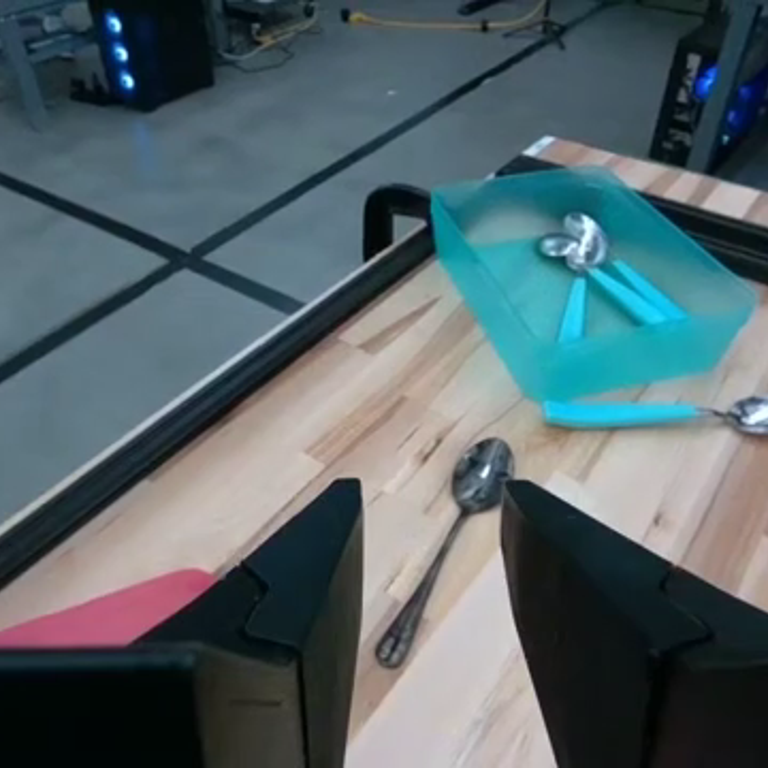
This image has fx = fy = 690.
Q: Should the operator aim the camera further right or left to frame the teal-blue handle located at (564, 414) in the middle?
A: right
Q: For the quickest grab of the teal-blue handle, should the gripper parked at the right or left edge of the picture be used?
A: right
